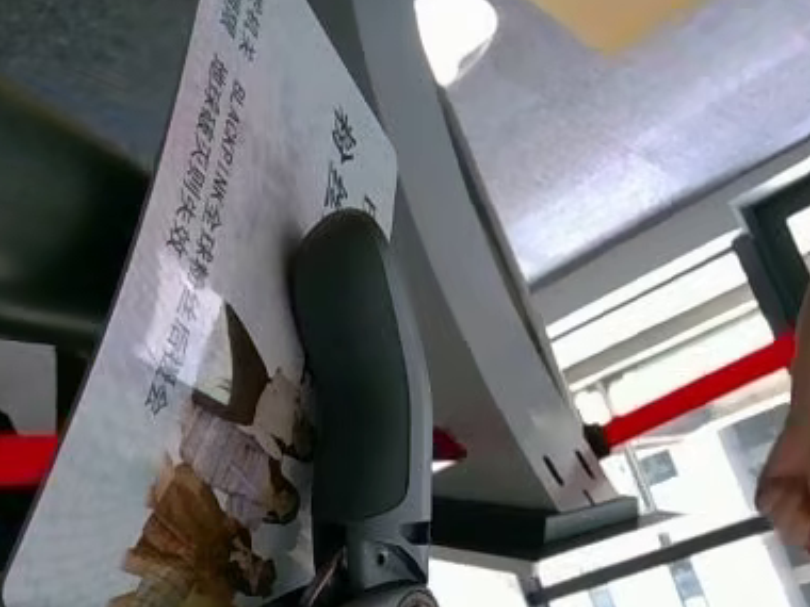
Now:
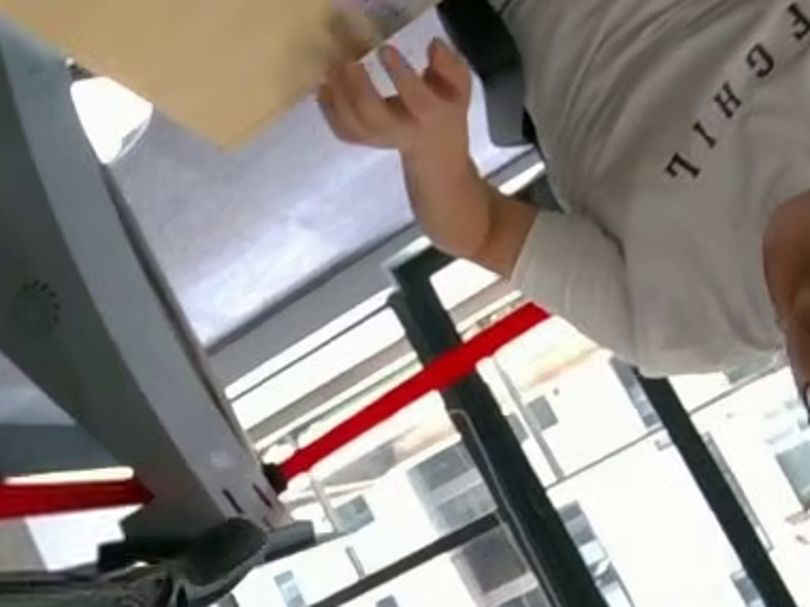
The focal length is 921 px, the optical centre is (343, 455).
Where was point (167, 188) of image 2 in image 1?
[502, 113]
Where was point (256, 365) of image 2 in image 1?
[574, 309]
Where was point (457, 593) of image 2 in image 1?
[762, 566]
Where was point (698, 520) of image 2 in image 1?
out of view
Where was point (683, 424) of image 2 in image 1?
out of view
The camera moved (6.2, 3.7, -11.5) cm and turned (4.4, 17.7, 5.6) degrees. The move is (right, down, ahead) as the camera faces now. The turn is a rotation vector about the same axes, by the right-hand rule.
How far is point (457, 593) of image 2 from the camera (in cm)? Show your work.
Match in image 1: (762, 566)
Lens distortion: small
Without the rotation = (762, 566) rotated by (-4.4, -17.7, -5.6) degrees = (466, 601)
Parallax in x = 466 - 457 = 9 px, too small to triangulate
Depth by eye ≈ 369.0 cm
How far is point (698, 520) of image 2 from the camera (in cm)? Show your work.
Match in image 1: out of view, so can't triangulate
Depth by eye ≈ 333.4 cm
